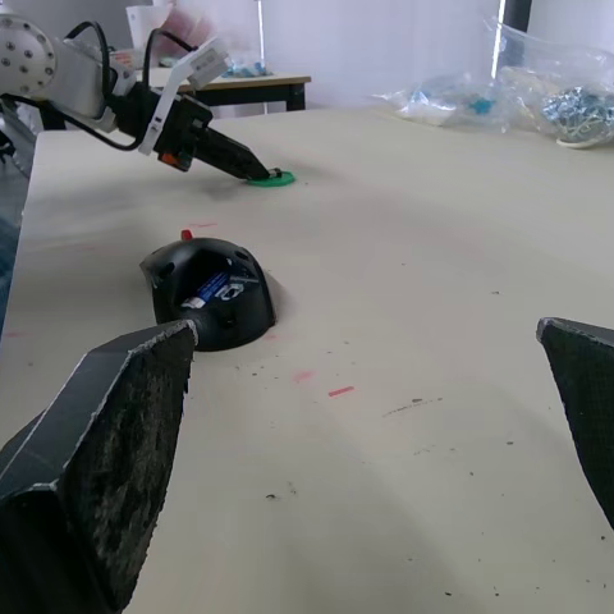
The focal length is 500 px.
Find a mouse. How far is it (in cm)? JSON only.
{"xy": [207, 282], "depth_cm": 25.5}
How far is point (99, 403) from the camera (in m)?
0.06
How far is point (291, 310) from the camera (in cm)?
27.8
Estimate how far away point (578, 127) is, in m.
0.60
